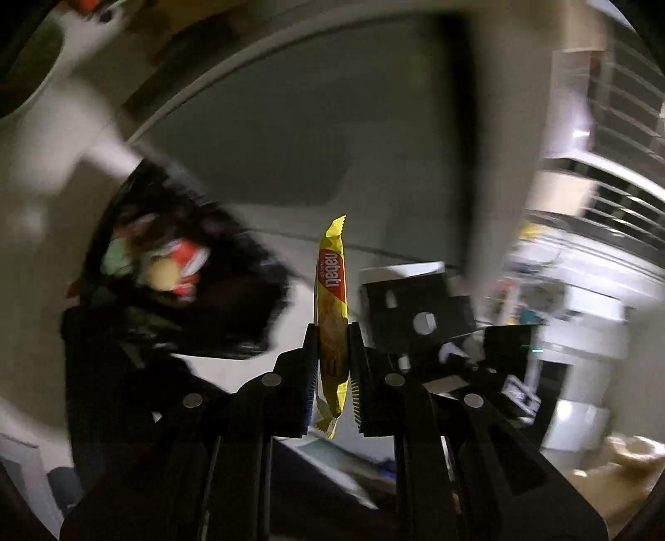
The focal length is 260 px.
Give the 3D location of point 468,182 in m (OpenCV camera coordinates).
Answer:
(0.128, -0.085, 0.211)

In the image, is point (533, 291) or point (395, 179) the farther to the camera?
point (533, 291)

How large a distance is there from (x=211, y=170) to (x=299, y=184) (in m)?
0.212

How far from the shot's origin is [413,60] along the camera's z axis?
0.128 meters

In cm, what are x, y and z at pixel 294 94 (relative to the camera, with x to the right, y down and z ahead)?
(-4.0, -17.3, 20.6)

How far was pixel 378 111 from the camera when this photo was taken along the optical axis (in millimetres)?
192

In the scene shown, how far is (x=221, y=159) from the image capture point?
383 millimetres

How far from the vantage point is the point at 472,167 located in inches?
7.53

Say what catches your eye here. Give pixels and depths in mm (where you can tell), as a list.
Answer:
- black trash bag (174, 286)
- yellow Nabati wafer packet (331, 286): 132 mm

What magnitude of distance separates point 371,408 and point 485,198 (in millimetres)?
211

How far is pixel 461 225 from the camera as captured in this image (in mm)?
281

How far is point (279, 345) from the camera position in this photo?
1.147 meters

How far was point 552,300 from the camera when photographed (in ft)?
4.283

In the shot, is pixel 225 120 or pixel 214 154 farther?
pixel 214 154

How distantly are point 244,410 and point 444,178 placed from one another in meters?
0.249

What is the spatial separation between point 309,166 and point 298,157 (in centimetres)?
1.9

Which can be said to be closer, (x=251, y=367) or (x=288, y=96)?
(x=288, y=96)

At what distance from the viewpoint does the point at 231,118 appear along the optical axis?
10.64 inches
